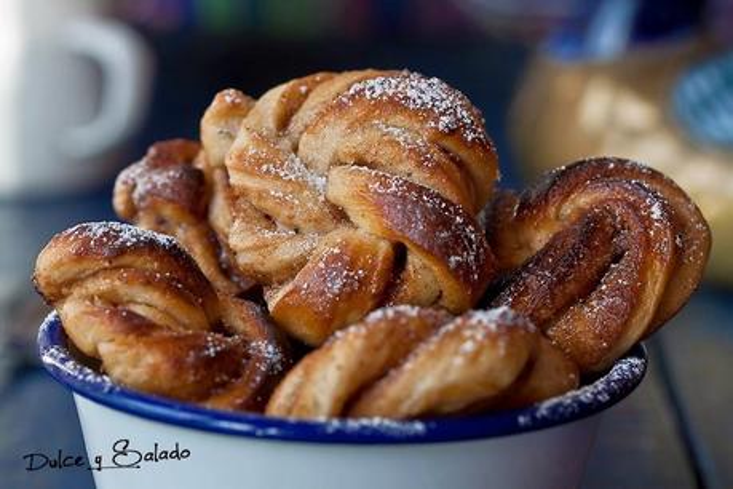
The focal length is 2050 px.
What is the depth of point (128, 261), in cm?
50.5
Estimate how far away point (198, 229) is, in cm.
56.1
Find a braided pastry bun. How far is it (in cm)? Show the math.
Location: (425, 366)
Opposite edges: (278, 385), (569, 360)
Apparent size = √((569 − 278)² + (385 − 360)²) = 292 px
Physical size ≈ 6.7 cm
Distance = focal length × physical size / apparent size = 2050 × 6.7 / 292 = 47.0 cm
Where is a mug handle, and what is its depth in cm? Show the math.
Location: (115, 83)
Opposite edges: (104, 152), (114, 21)
Apparent size = √((114 − 104)² + (152 − 21)²) = 131 px
Physical size ≈ 6.9 cm
Distance = focal length × physical size / apparent size = 2050 × 6.9 / 131 = 108.0 cm
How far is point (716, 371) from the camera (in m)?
0.778
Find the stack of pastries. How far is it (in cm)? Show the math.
Location: (369, 258)
Opposite edges: (39, 262), (705, 258)
Apparent size = √((705 − 39)² + (262 − 258)²) = 666 px
Physical size ≈ 16.7 cm
Distance = focal length × physical size / apparent size = 2050 × 16.7 / 666 = 51.4 cm
